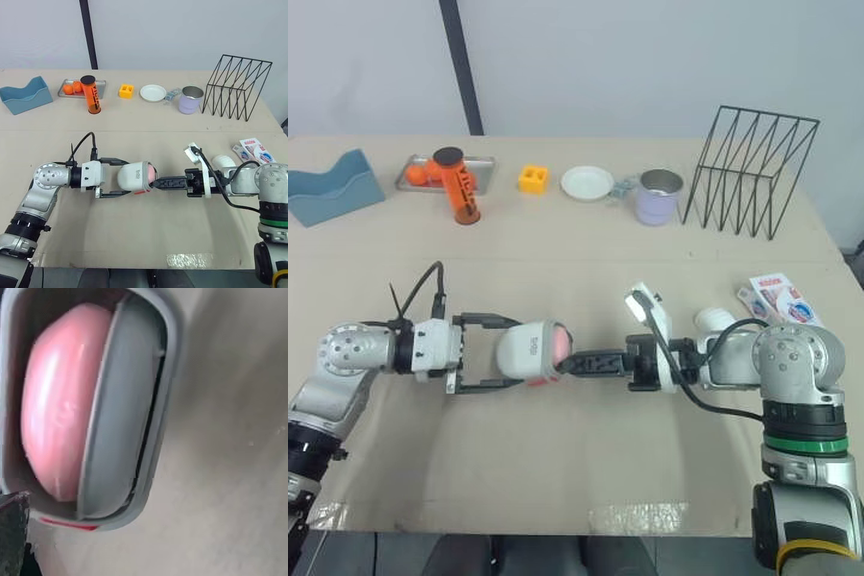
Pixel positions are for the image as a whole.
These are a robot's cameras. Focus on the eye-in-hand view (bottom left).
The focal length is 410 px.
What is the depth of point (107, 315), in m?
0.090
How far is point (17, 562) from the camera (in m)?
0.088
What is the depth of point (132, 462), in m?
0.097
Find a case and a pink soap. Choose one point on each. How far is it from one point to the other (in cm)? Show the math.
Case: pixel (142, 366), depth ≈ 8.9 cm
Pink soap: pixel (61, 404), depth ≈ 8.9 cm
Difference in the image plane ≈ 1.9 cm
Depth difference = 8.9 - 8.9 = 0.0 cm
Total distance = √(difference in the image plane² + depth difference²) = √(1.9² + 0.0²) = 1.9 cm
